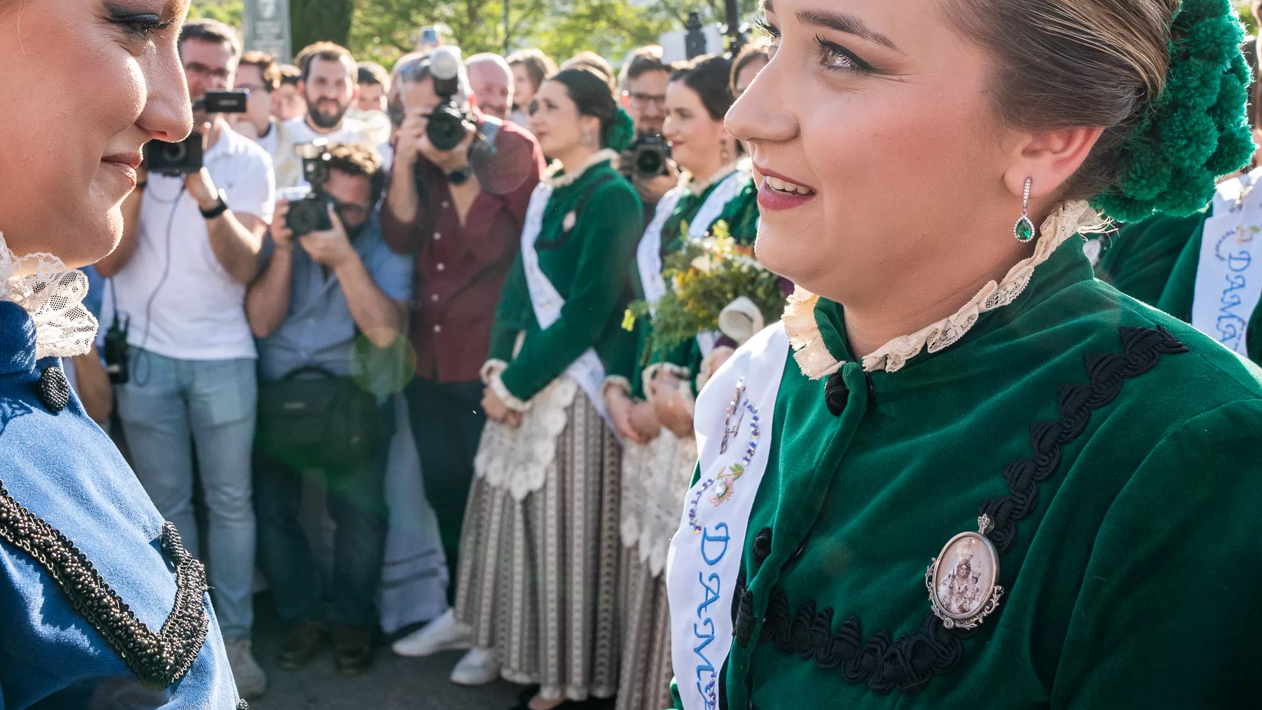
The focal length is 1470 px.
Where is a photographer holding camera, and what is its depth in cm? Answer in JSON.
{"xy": [194, 332], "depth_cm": 369.2}
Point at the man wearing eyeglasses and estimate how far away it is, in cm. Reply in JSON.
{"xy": [327, 339], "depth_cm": 388.1}
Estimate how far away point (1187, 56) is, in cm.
133.5
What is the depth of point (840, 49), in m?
1.324
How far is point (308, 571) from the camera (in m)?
4.053
